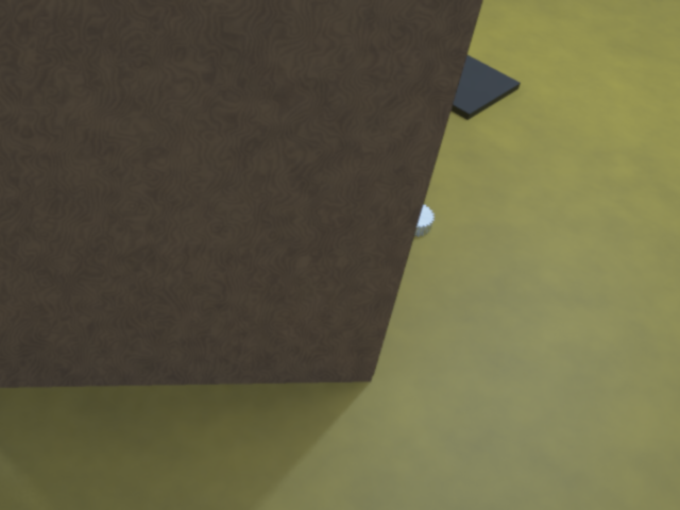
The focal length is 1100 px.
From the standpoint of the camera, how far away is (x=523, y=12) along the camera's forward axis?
1.306 m

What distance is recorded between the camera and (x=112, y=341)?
28.20 inches

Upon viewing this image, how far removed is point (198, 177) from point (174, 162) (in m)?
0.018

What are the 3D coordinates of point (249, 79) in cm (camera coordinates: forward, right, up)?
(60.7, -5.0, 9.7)

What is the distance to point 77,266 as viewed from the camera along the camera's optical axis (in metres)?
0.669

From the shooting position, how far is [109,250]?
2.185 ft

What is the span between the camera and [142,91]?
23.56 inches

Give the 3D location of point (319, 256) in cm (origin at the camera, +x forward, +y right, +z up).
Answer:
(70.3, -1.3, -0.1)

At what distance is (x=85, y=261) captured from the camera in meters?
0.668

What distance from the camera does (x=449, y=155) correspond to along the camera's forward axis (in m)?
1.039

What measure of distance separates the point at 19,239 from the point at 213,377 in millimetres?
176

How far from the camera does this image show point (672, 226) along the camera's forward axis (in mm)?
1015

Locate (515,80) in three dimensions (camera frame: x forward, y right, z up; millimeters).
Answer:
(1158, 184, 183)

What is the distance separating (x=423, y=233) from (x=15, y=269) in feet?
1.251

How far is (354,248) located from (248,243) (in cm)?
6.9

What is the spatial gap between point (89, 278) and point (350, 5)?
0.235 metres

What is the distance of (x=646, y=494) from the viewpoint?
758mm
